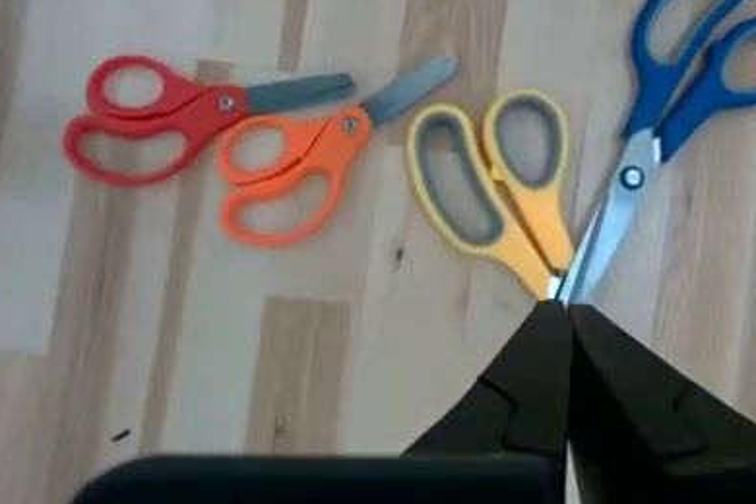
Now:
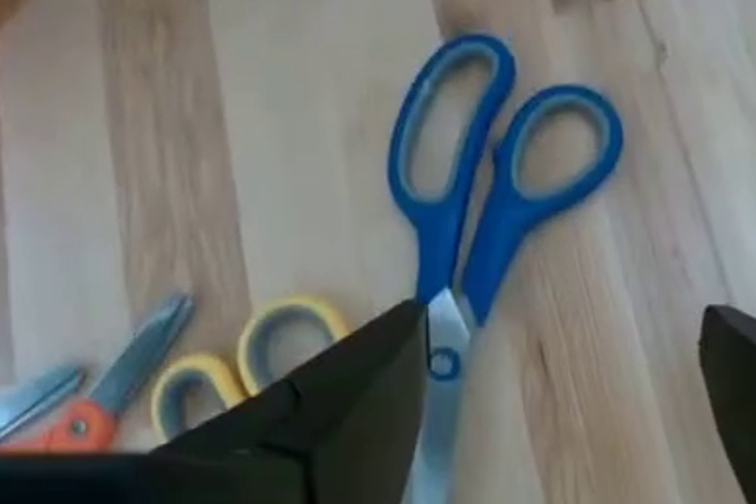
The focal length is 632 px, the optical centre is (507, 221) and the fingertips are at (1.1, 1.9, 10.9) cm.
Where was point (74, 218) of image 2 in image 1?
out of view
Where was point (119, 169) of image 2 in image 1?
out of view
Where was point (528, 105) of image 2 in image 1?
[747, 23]
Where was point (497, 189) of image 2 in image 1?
[706, 73]
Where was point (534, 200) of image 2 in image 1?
[728, 91]
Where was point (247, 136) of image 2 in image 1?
out of view
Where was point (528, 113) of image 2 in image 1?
[746, 29]
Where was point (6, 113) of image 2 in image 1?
out of view
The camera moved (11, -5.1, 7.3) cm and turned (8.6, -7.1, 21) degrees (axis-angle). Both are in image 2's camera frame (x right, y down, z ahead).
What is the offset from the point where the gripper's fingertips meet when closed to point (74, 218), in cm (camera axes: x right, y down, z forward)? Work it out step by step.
In image 1: out of view, so can't triangulate
Depth by eye ≈ 24.0 cm
Right of the camera ≈ -16.6 cm
Down from the camera ≈ -0.2 cm
Offset = (right, down, depth) − fingertips = (-16.6, -0.2, 24.0) − (1.1, 1.9, 10.9) = (-17.7, -2.1, 13.1) cm
Between the fingers? no
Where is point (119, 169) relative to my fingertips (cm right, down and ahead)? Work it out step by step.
In image 1: out of view, so can't triangulate
Depth by eye ≈ 24.3 cm
Right of the camera ≈ -15.1 cm
Down from the camera ≈ -2.0 cm
Offset = (right, down, depth) − fingertips = (-15.1, -2.0, 24.3) − (1.1, 1.9, 10.9) = (-16.2, -3.9, 13.4) cm
Between the fingers? no
